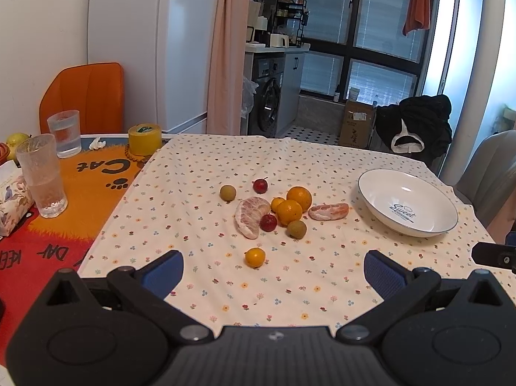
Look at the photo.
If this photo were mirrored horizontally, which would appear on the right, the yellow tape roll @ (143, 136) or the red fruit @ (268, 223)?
The yellow tape roll
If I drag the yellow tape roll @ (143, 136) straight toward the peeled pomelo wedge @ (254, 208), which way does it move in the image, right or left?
Right
